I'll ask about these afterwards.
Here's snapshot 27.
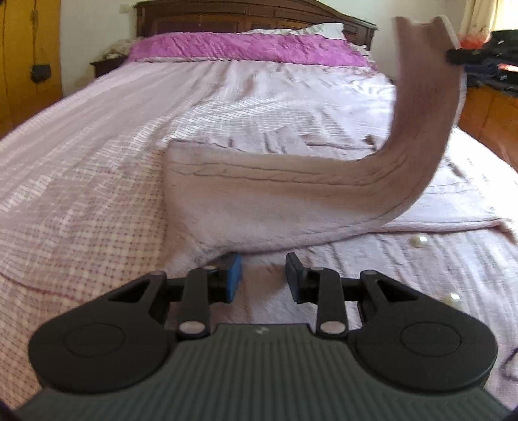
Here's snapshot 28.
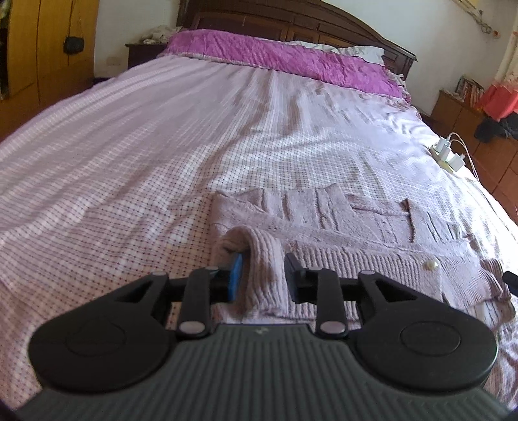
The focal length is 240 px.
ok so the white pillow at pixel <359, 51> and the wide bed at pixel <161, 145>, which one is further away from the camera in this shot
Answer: the white pillow
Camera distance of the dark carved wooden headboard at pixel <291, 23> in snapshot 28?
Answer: 157.4 cm
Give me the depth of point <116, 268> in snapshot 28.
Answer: 18.8 cm
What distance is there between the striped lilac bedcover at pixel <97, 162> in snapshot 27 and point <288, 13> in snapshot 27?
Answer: 208.4 cm
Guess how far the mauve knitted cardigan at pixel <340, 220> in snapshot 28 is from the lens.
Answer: 31.3 cm
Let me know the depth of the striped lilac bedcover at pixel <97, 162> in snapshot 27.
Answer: 25.3 cm
